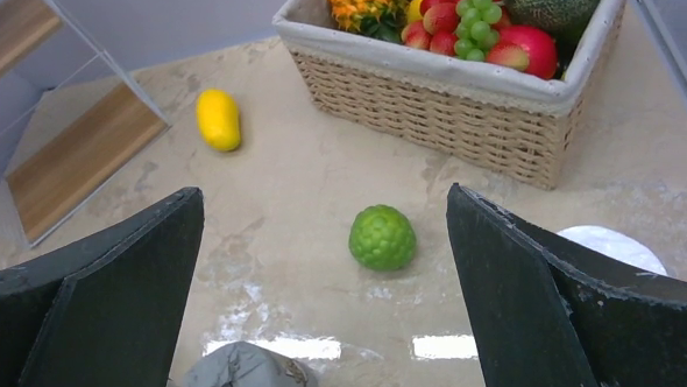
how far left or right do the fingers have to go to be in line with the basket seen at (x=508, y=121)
0.19 m to the right or so.

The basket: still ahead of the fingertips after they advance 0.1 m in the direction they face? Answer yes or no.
yes

